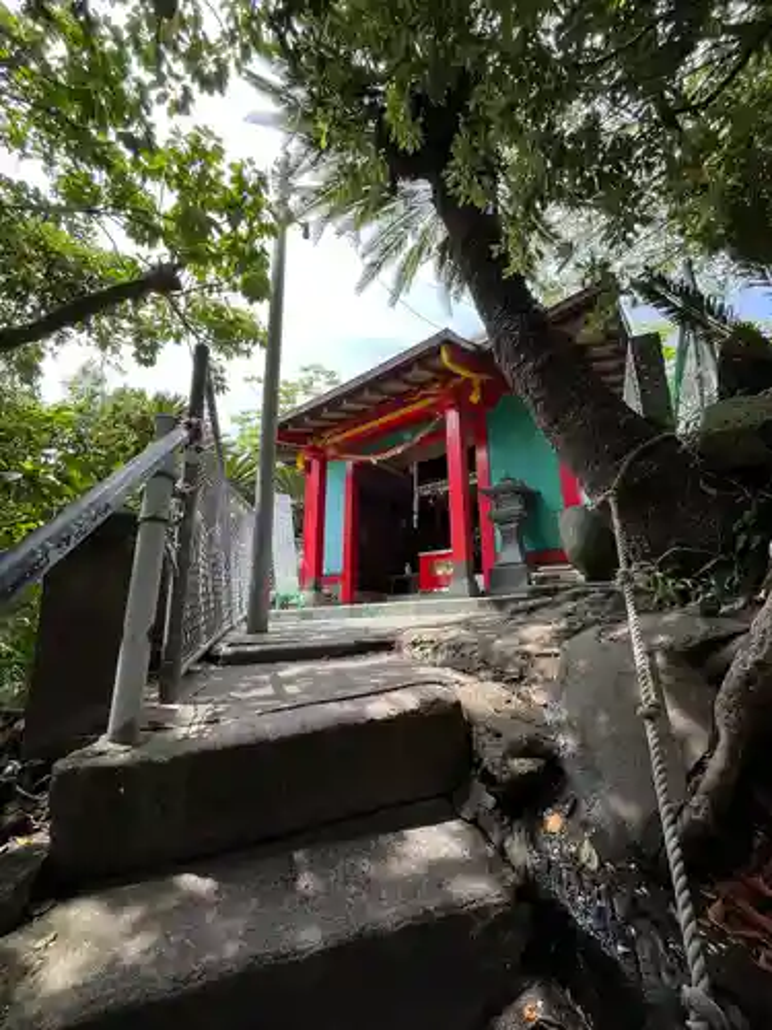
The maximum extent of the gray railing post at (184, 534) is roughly 1.30 m.
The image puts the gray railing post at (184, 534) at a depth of 2.23 m.
